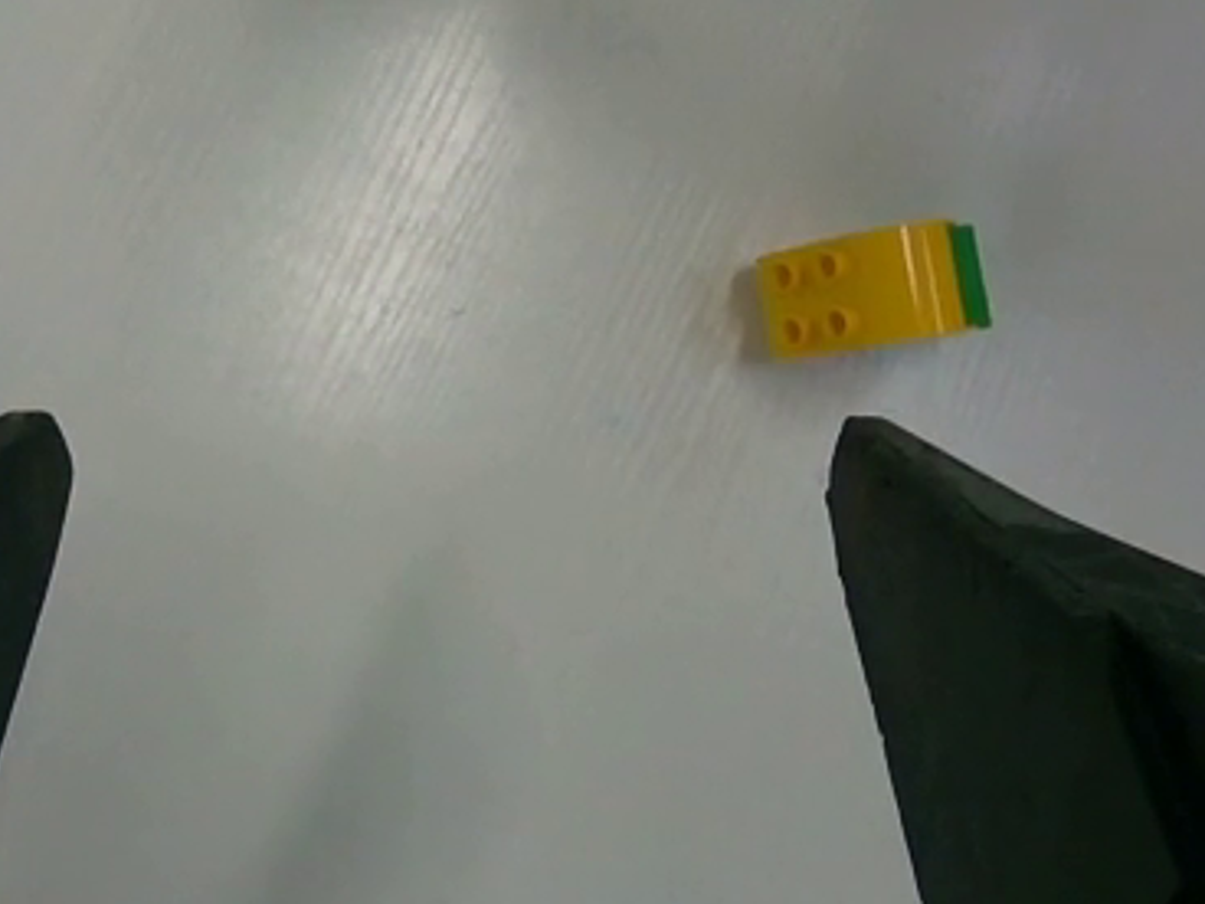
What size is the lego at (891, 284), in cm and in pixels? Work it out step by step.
Physical size ≈ 6.2 cm
Edge pixels: (765, 308), (980, 269)
Size in pixels = √((980 - 765)² + (308 - 269)²) = 219 px
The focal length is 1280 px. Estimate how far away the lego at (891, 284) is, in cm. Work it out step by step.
Depth = focal length · physical size / size in pixels = 1280 · 6.2 / 219 = 36.2 cm
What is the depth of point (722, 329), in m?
0.394
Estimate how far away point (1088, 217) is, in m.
0.421
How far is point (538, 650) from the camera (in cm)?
37.3
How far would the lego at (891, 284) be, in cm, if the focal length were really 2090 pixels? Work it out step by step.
Depth = focal length · physical size / size in pixels = 2090 · 6.2 / 219 = 59.2 cm
